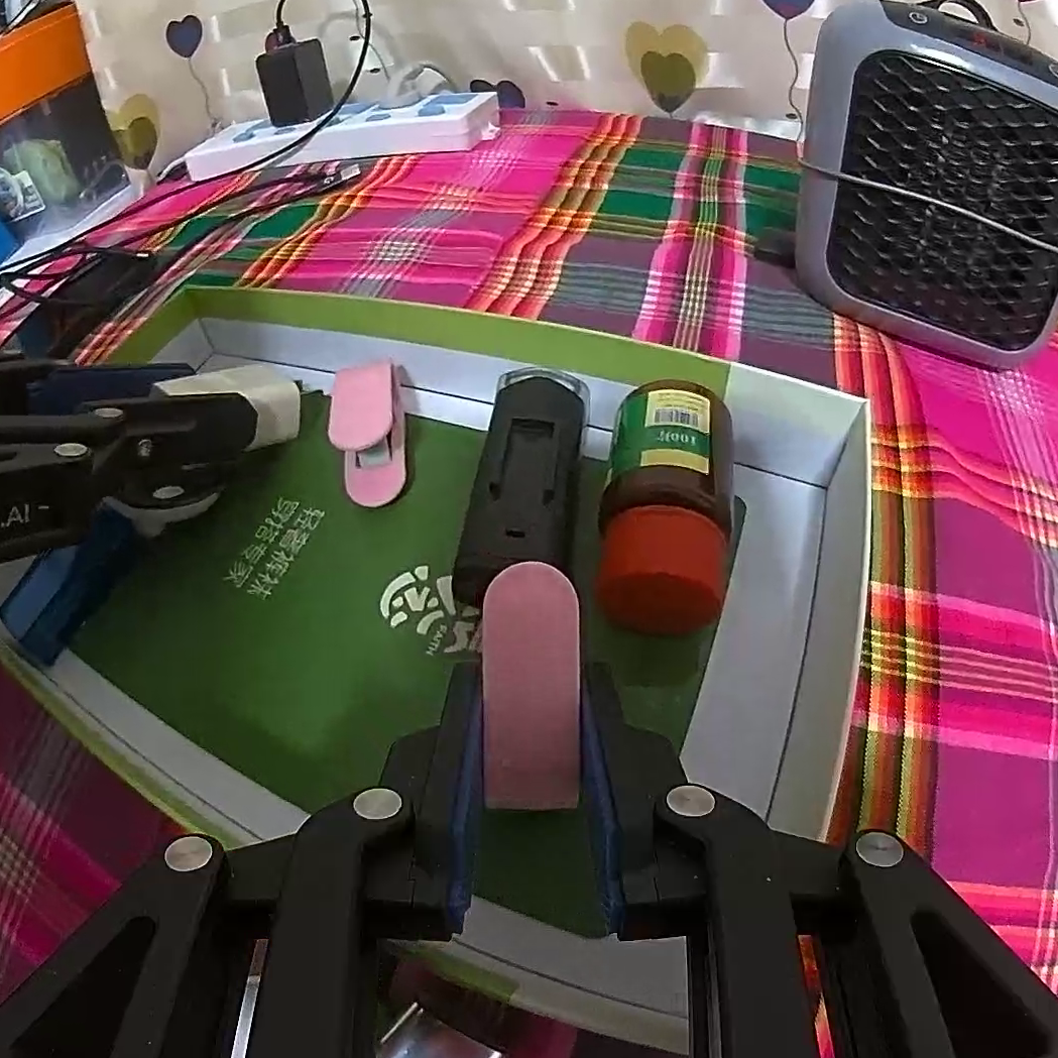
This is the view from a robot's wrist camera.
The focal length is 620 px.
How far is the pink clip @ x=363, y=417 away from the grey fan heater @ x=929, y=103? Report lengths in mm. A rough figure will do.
Straight line: 206 millimetres.

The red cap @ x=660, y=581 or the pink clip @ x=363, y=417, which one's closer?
I'd say the red cap.

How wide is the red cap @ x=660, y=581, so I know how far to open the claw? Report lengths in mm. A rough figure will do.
Probably around 27 millimetres.

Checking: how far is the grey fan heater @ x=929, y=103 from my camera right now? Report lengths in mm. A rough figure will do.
133 millimetres or so.

